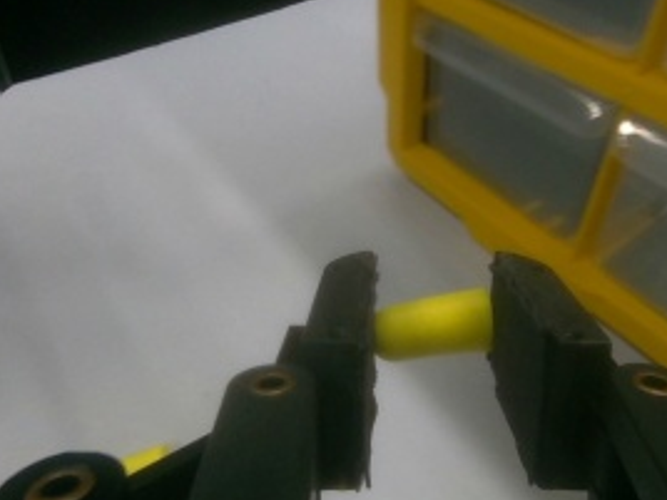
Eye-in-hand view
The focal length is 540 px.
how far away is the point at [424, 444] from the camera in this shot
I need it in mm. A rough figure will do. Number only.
218
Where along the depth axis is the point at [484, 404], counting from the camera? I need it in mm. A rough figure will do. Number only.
228
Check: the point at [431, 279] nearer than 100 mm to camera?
No
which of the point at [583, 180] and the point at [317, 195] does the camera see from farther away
point at [317, 195]
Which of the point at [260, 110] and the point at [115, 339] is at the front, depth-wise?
point at [115, 339]
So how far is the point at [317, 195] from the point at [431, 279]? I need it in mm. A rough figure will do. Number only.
95
